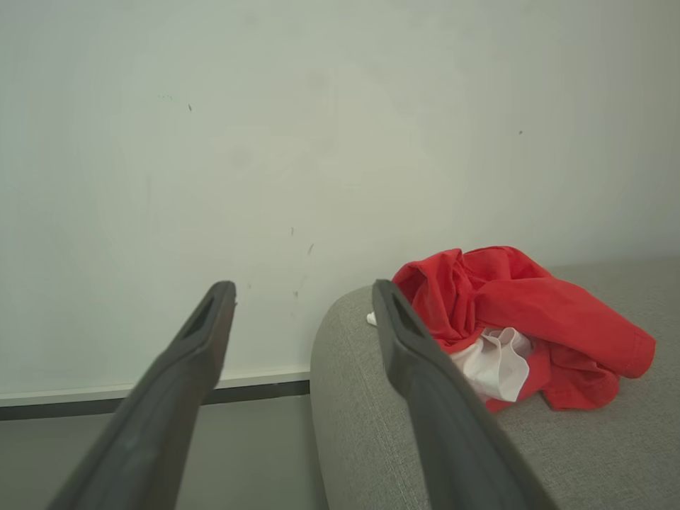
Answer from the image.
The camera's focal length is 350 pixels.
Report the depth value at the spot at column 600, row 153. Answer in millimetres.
668 mm
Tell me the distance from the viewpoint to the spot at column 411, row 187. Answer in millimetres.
631 mm
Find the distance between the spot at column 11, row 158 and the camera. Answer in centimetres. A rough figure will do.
50 cm
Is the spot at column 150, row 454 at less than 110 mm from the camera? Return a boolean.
true
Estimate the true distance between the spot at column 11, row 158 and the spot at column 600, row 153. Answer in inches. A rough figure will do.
40 in
